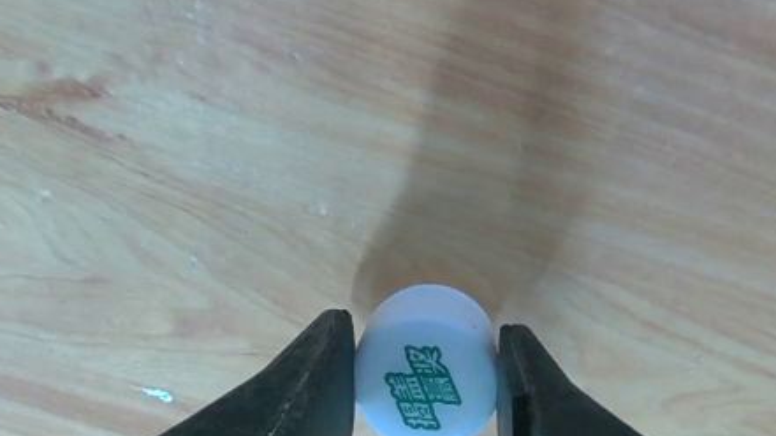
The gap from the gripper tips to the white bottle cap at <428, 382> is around 1.4 cm.
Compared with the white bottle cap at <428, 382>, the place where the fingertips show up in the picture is higher.
